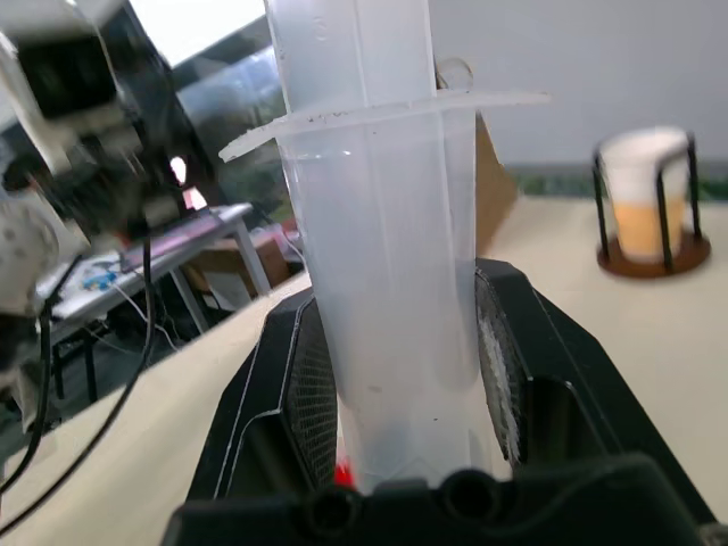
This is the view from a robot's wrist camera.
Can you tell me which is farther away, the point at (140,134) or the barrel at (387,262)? the point at (140,134)
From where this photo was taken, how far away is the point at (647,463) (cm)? 5.6cm
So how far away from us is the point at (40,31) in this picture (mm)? 192mm
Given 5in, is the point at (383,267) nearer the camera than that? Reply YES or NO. YES
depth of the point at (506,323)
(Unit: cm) 7.2cm
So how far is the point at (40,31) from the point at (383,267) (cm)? 20.8cm
